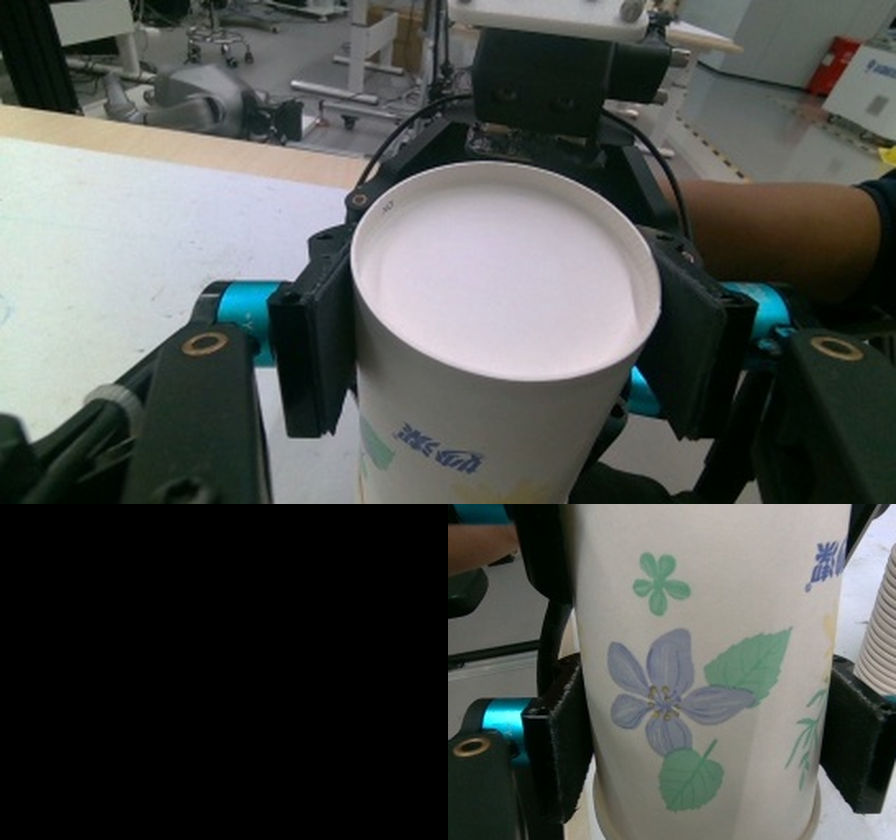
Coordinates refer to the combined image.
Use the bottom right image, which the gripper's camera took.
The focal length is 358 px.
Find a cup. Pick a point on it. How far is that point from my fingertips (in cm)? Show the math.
Where the fingertips would meet: at (698, 715), depth ~ 11.2 cm
Cup: at (693, 622), depth ~ 6.4 cm
Forward = object depth - fingertip depth = 6.4 - 11.2 = -4.8 cm
Right of the fingertips ~ -0.5 cm
Down from the fingertips ~ -2.0 cm
Distance = sqrt(forward**2 + right**2 + down**2) = sqrt((-4.8)**2 + (-0.5)**2 + (-2.0)**2) = 5.2 cm
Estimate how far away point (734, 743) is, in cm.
7.4
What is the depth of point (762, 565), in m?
0.060
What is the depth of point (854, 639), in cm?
30.3
